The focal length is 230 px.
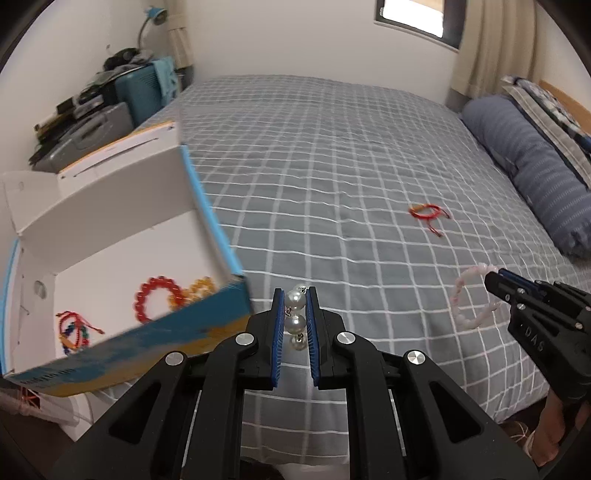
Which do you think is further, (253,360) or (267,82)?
(267,82)

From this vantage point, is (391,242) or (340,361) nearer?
(340,361)

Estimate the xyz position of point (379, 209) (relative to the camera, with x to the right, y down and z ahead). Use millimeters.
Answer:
(145, -56, 364)

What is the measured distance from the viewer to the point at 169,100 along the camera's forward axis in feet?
2.673

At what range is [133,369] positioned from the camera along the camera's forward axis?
0.155 meters

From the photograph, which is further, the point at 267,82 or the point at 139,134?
the point at 267,82

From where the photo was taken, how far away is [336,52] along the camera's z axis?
81.9 centimetres

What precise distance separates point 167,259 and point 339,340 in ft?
0.923

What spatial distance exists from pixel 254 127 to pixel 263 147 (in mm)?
154

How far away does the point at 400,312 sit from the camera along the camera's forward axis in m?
0.248

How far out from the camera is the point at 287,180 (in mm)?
407

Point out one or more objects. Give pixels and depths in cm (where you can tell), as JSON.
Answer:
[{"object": "red bead bracelet", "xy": [157, 303]}, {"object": "teal case", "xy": [137, 92], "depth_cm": 62.6}, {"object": "blue striped bolster", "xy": [528, 166]}, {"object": "white pearl bracelet", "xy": [296, 320]}, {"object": "open white-and-blue box", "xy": [122, 236], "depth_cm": 29.1}, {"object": "multicoloured cord bracelet", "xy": [74, 332]}]

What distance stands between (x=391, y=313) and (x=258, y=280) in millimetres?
166

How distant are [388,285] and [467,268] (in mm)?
160

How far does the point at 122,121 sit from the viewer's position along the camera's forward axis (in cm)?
61.8

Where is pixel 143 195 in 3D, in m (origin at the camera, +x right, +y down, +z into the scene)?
(-0.218, -0.068, 0.272)

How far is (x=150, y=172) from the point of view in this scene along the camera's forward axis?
0.258 m

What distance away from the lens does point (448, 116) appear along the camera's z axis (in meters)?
0.814
